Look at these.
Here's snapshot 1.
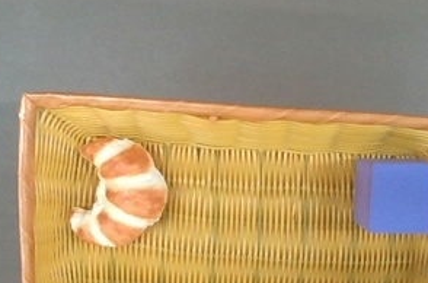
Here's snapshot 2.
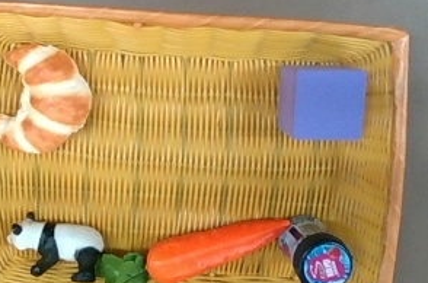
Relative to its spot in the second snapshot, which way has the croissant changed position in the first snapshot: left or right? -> right
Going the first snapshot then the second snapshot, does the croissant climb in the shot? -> yes
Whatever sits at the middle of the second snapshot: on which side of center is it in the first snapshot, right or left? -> right
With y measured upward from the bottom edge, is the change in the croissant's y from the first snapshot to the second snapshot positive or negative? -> positive
